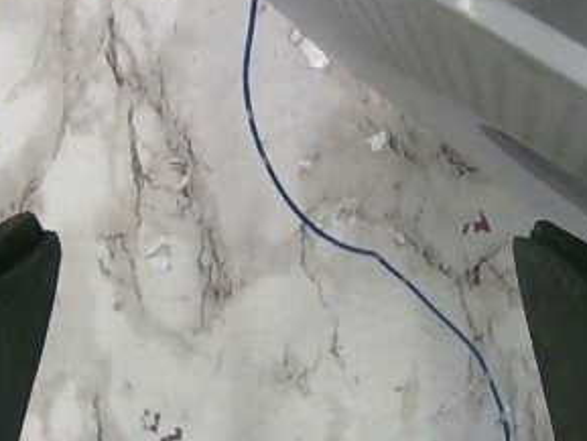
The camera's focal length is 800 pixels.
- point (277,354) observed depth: 29.1 cm
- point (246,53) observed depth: 30.3 cm
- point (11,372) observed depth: 13.4 cm
